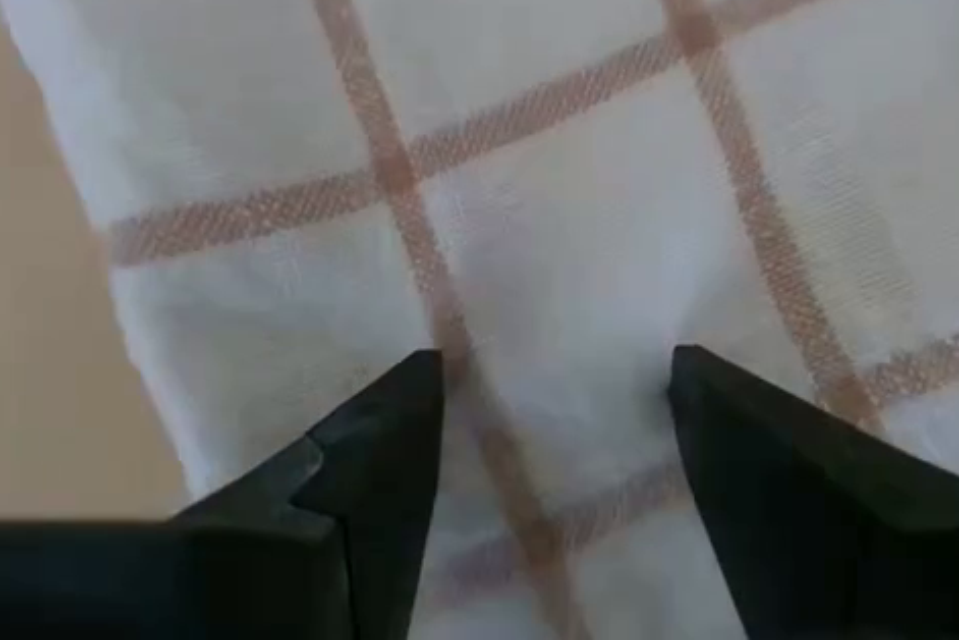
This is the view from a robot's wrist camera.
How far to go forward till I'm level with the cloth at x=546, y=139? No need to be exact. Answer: 2 centimetres from the fingertips.
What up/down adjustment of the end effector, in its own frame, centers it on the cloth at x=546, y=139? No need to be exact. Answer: Move 4 centimetres up.
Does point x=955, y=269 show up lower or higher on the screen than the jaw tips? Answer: In the photo, point x=955, y=269 appears higher than the jaw tips.
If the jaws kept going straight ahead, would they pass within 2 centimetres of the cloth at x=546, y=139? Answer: no
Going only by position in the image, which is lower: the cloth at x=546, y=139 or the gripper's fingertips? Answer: In the image, the gripper's fingertips appear lower than the cloth at x=546, y=139.
